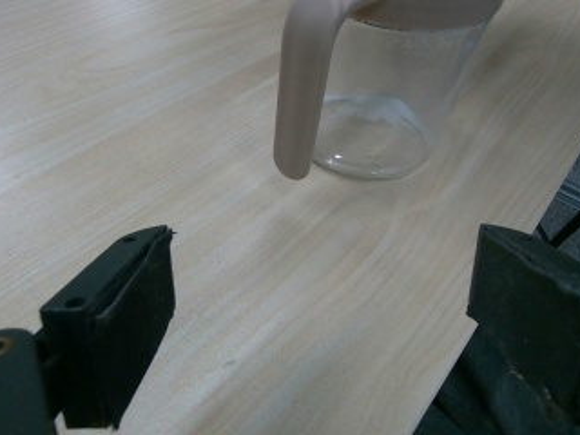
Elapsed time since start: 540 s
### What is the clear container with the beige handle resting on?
A light wooden tabletop

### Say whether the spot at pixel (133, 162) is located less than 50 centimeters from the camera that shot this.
Yes

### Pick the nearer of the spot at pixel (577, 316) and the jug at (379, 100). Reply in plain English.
The spot at pixel (577, 316) sits closer.

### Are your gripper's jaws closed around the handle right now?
No, they're open and empty.

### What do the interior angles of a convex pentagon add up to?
The interior angles of a convex pentagon add up to 540 degrees.

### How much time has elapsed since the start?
540 seconds have elapsed since the start.

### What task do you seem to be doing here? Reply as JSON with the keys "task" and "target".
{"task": "reaching to grasp", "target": "clear pitcher with a beige handle"}

